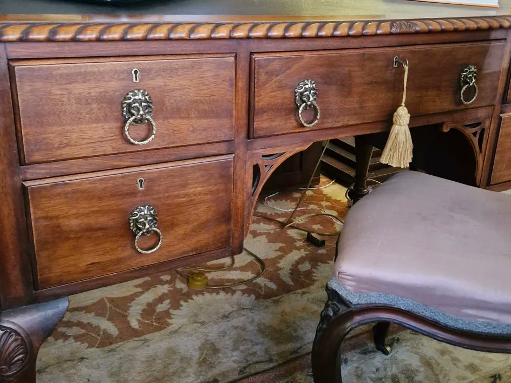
Operator: Give an estimate of the distance between the chair seat cushion seen at x=465, y=255 and the tan tassel seen at x=399, y=133.
Robot: 32 cm.
Operator: Tell me the distance from the viewpoint to the tan tassel seen at x=399, y=133.
Robot: 175 cm.
Operator: Of pixel x=333, y=299 and pixel x=460, y=78, which one is farther from the camera?
Robot: Pixel x=460, y=78.
Operator: Check: the chair seat cushion seen at x=465, y=255 nearer than 80 cm to camera? (yes/no)
Robot: No.
Operator: need distance pixel x=333, y=299 to pixel x=268, y=359
Robot: 54 cm.
Operator: Which is closest to the camera between pixel x=268, y=359 and pixel x=329, y=88?
Robot: Pixel x=329, y=88.
Operator: How distant is pixel x=329, y=88 from pixel x=460, y=78?
Robot: 31 cm.
